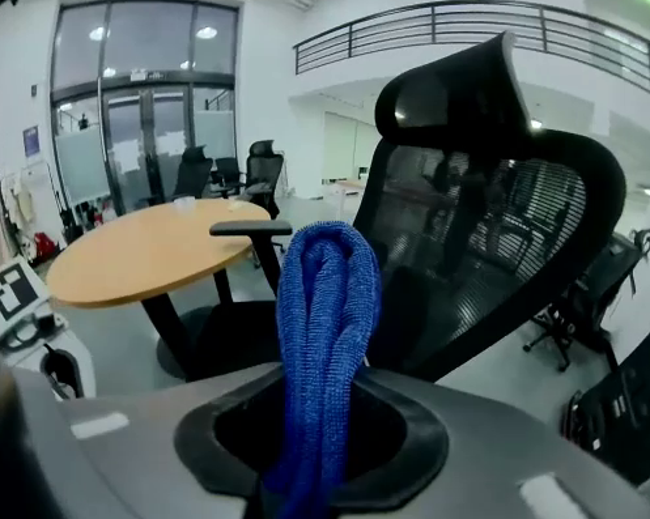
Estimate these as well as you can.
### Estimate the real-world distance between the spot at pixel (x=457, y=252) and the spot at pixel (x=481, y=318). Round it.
0.1 m

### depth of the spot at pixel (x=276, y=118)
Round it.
3.7 m

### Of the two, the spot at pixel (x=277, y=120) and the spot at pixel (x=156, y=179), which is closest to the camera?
the spot at pixel (x=156, y=179)

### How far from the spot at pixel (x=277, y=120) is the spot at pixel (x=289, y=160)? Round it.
0.9 m

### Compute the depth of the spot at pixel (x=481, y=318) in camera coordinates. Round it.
0.2 m

